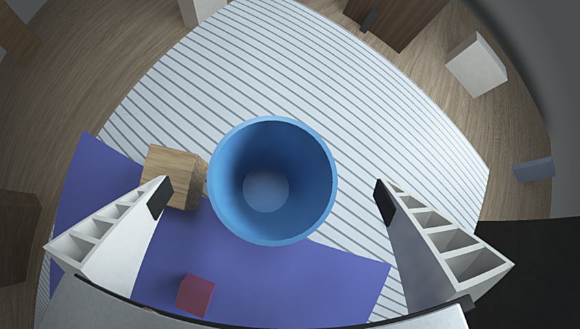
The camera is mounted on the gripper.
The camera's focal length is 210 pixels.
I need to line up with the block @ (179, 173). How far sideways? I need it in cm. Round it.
About 7 cm to the left, I think.

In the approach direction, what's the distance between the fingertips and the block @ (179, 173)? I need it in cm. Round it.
About 4 cm, forward only.

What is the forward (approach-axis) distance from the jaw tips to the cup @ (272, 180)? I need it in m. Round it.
The cup @ (272, 180) is 0.08 m ahead.

